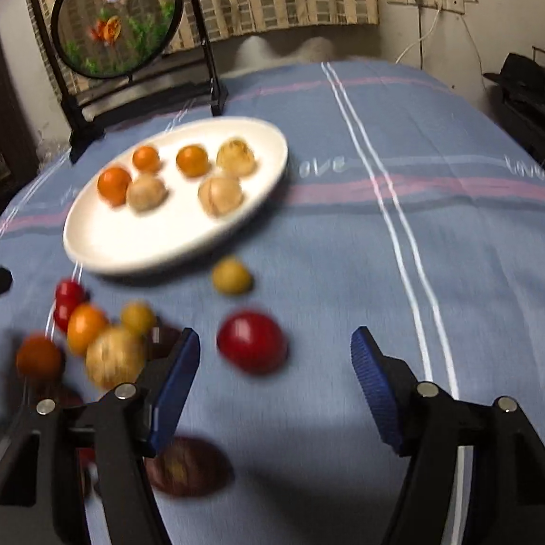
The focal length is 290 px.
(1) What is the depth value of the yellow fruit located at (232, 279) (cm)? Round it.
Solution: It's about 19 centimeters away.
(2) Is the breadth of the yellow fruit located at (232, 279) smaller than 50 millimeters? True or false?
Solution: True
